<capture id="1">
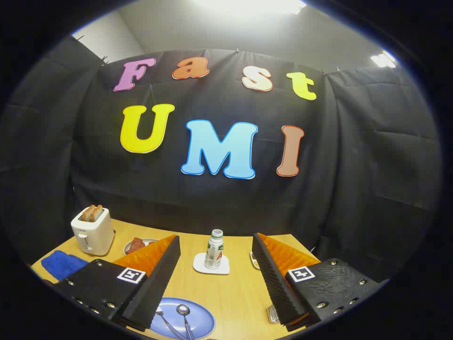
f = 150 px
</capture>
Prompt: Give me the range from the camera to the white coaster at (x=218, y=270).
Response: 45.8 cm.

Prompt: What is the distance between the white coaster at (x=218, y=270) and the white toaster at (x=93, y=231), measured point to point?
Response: 48.3 cm.

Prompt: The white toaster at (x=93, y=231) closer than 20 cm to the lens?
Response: No.

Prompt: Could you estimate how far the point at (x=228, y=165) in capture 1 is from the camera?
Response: 70.7 cm.

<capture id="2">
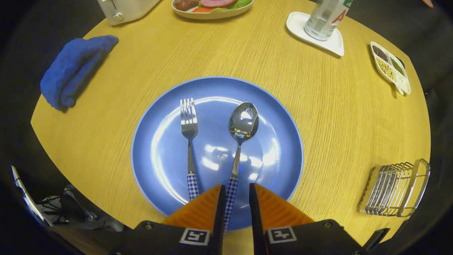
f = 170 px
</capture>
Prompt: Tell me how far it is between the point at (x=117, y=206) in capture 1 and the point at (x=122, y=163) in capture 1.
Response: 28.2 cm.

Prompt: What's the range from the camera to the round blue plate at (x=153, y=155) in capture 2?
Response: 18.6 cm.

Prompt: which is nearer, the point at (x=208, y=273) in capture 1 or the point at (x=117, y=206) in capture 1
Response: The point at (x=208, y=273) in capture 1.

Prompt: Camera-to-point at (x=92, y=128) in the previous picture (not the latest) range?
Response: 64.2 cm.

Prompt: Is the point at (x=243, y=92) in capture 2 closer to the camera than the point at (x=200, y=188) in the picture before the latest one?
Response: Yes.

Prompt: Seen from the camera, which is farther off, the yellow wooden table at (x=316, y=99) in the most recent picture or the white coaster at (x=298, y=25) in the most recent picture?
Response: The white coaster.

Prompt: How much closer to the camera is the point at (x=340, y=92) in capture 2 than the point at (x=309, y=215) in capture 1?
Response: 52.1 cm.

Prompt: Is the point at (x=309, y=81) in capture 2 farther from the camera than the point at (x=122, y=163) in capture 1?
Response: No.

